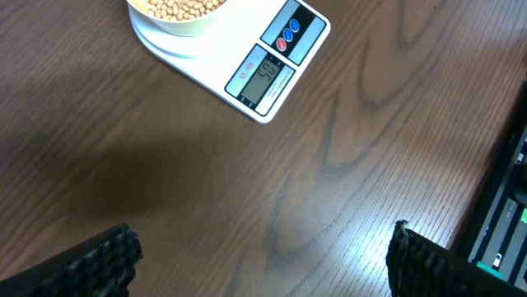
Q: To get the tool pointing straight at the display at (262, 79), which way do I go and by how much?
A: left: 0.004 m, up: 0.010 m
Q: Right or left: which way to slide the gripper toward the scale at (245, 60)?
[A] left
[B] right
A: [A]
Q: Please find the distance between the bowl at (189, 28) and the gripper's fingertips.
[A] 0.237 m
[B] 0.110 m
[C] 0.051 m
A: [A]
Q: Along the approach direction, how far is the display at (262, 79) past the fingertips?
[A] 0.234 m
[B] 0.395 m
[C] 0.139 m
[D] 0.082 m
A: [A]
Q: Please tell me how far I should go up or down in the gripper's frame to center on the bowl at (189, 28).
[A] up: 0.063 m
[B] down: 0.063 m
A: [A]
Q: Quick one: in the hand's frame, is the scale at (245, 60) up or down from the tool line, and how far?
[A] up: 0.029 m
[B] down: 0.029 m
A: [A]
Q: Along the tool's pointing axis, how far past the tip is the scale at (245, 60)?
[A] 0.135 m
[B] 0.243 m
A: [B]
